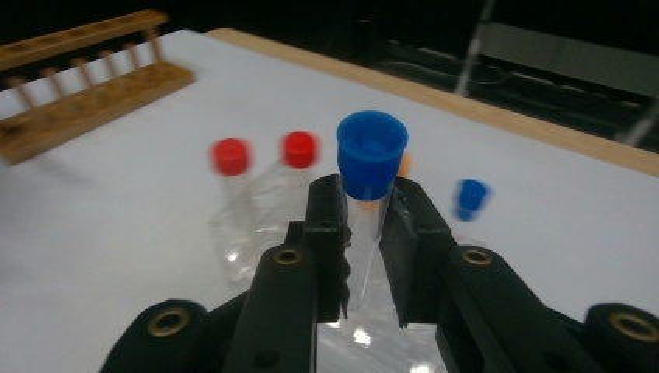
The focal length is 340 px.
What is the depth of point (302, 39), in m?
1.630
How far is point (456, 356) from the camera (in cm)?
6.6
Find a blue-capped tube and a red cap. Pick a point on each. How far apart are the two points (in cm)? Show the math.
Blue-capped tube: at (372, 134), depth: about 7.0 cm
Red cap: at (299, 140), depth: about 18.2 cm
Gap across the image: about 2.8 cm
Depth gap = 18.2 - 7.0 = 11.2 cm
Straight-line distance = sqrt(gap across the image^2 + depth gap^2) = sqrt(2.8^2 + 11.2^2) = 11.5 cm
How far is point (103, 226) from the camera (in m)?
0.291
